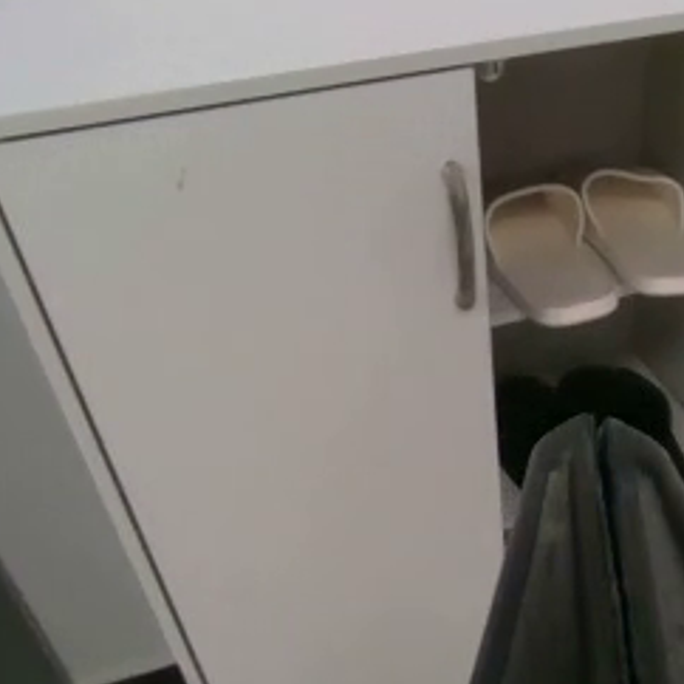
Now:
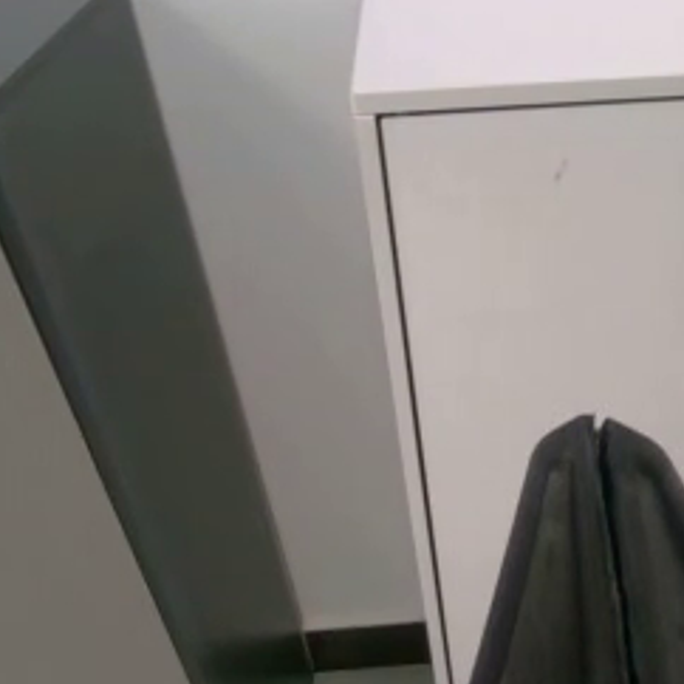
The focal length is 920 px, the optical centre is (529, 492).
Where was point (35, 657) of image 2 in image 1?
out of view
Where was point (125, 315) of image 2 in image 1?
out of view
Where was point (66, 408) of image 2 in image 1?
out of view
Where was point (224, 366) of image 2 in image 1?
out of view
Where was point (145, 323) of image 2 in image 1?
out of view
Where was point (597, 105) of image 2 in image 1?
[199, 112]
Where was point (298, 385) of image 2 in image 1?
[5, 440]
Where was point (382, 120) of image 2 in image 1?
out of view
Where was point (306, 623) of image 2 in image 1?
out of view
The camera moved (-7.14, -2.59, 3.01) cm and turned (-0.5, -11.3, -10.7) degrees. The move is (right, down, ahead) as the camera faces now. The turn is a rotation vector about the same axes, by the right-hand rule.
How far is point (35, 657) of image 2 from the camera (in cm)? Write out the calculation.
In image 1: out of view, so can't triangulate
Estimated depth ≈ 70.3 cm
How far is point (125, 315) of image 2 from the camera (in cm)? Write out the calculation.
In image 1: out of view, so can't triangulate
Estimated depth ≈ 63.2 cm
